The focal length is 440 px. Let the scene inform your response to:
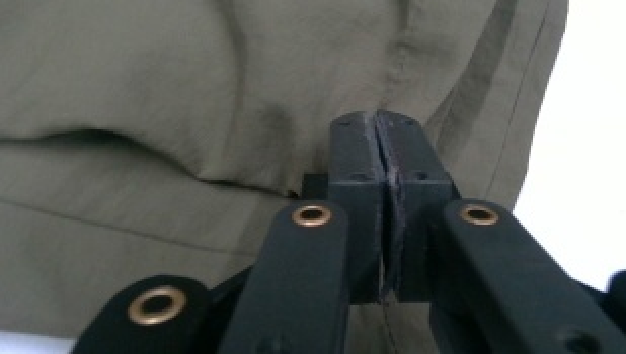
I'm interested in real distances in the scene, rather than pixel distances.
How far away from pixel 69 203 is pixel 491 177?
0.349 feet

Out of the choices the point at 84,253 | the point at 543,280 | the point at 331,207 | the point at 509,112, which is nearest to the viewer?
the point at 543,280

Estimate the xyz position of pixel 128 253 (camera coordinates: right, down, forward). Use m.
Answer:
(-0.041, 0.017, 0.102)

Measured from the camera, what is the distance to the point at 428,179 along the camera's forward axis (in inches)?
3.31

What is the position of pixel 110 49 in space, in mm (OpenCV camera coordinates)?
(-50, -31, 113)

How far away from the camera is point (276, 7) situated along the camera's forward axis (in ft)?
0.409

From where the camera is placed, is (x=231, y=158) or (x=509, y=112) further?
(x=509, y=112)

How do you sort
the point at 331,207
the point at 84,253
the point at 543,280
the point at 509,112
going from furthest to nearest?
1. the point at 509,112
2. the point at 84,253
3. the point at 331,207
4. the point at 543,280

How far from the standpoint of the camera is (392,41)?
132 millimetres

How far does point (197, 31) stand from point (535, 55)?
11.0 cm

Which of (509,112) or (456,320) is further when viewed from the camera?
(509,112)

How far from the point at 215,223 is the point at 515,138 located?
0.091 meters

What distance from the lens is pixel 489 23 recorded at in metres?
0.146

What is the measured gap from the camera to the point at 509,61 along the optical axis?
14.1cm

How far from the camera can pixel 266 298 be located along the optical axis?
0.060 meters

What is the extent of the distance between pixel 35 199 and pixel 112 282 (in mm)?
26

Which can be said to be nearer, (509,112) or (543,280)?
(543,280)

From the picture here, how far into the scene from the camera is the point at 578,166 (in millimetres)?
135

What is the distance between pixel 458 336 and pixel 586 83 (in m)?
0.119

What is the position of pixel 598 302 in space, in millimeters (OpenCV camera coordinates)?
(42, 19, 62)

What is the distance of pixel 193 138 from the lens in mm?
111

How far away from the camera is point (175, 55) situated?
115mm

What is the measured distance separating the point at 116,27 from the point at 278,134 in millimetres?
49
